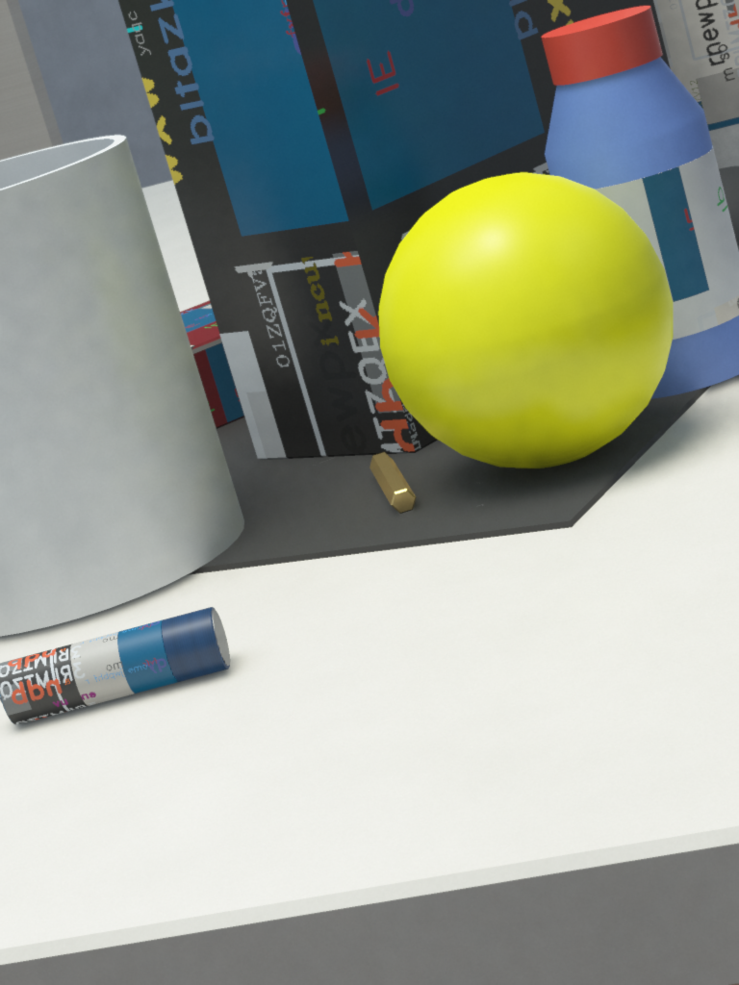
How far away from the viewer does the ball near (525, 320) sit?
Answer: 22.1 inches
How far away from the viewer does the battery near (114, 666) sit?
Answer: 20.4 inches
How far away from the viewer does the bottle near (651, 175) sit?
Answer: 24.5 inches
